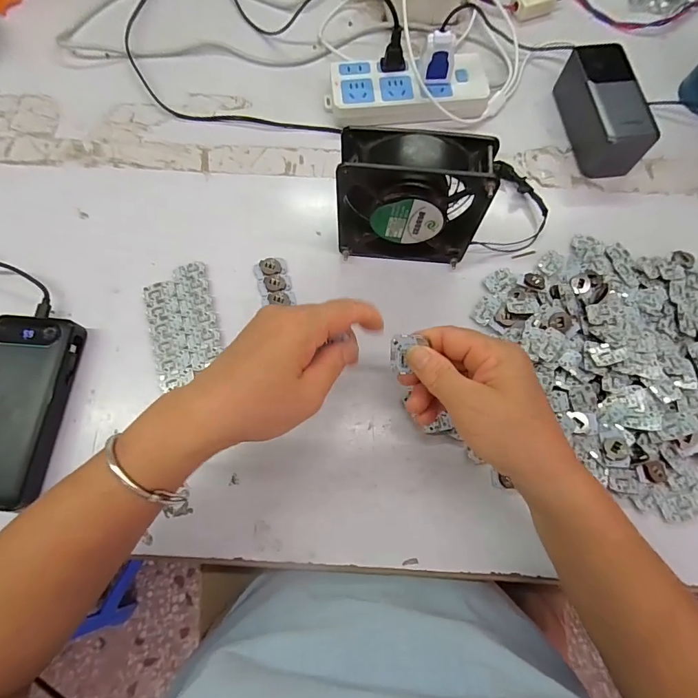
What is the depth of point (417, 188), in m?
0.325
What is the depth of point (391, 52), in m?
0.416
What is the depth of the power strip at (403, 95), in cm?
44.0
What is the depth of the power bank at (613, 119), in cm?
42.0
